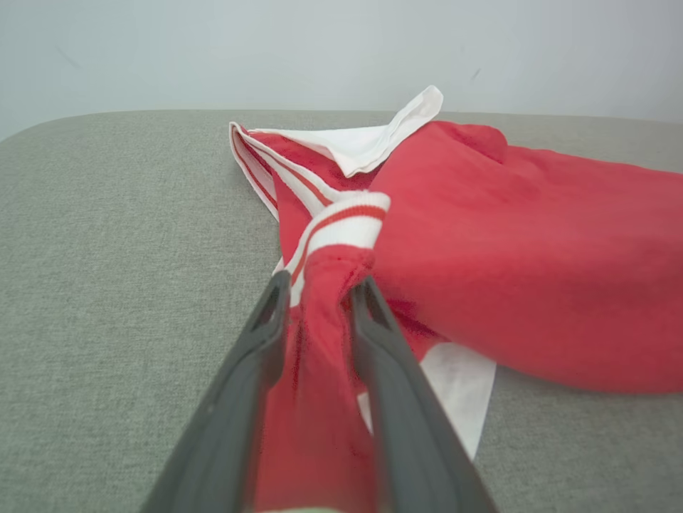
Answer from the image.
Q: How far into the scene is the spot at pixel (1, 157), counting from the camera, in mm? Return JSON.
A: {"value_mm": 268}
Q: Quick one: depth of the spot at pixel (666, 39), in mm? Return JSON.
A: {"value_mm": 540}
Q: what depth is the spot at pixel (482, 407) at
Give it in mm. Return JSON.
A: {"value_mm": 147}
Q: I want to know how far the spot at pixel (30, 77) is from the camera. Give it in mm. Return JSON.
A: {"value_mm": 433}
